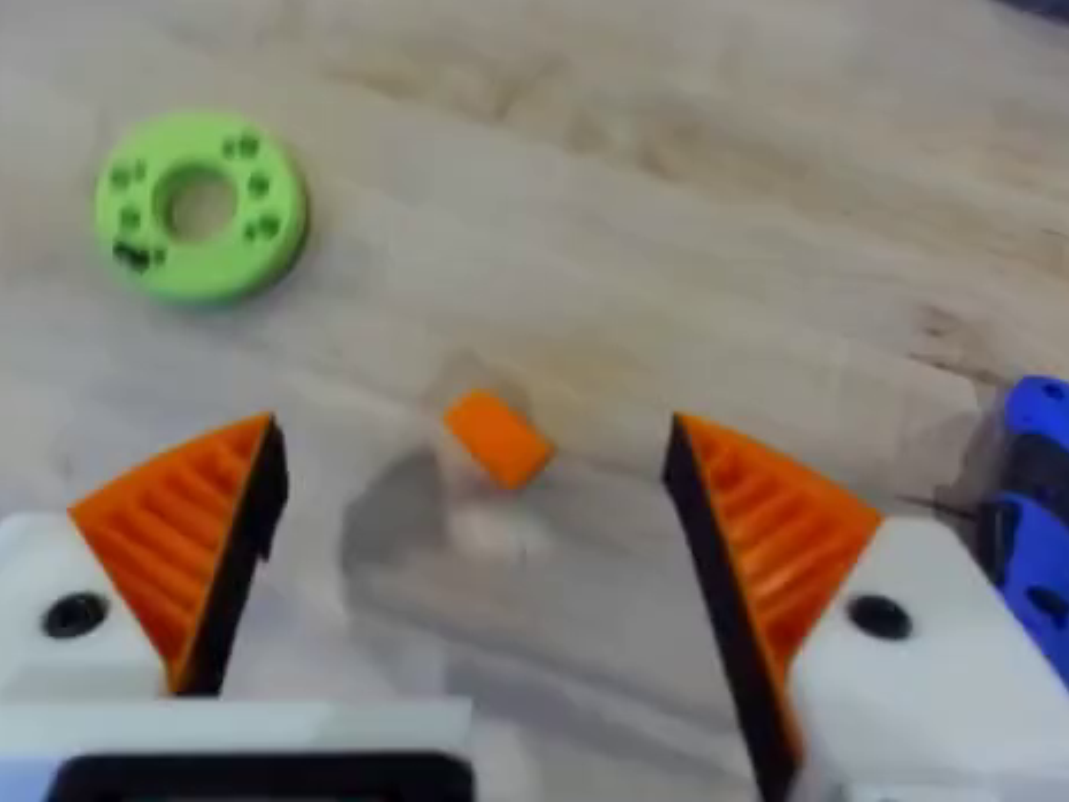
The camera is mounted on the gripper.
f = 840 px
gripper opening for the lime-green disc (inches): 3.5
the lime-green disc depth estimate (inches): 14.1
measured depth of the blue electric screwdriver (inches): 13.0
